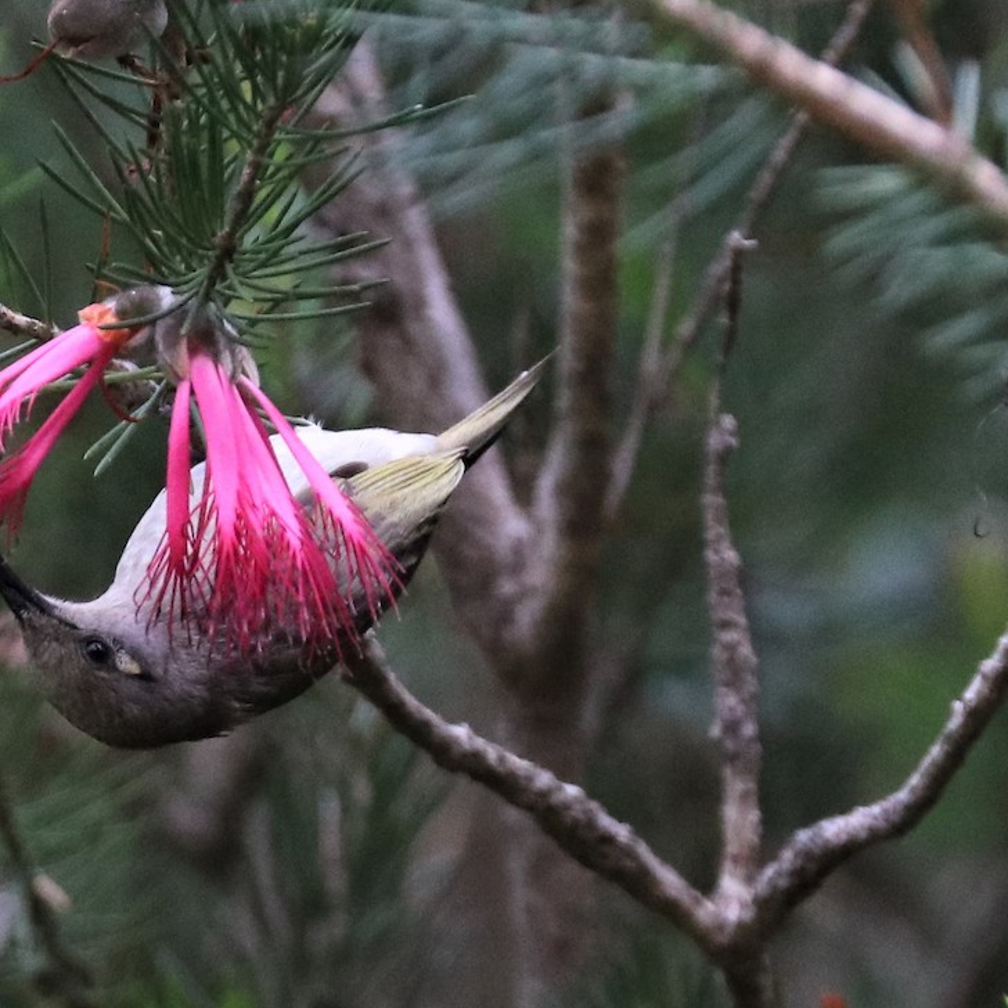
Measure the pink flower at column 258, row 529 for me, longest side.

5.6 centimetres

How wide must the gripper open to fit around the pink flower at column 258, row 529?

3.9 centimetres

The pink flower at column 258, row 529 — depth?

45.6 centimetres

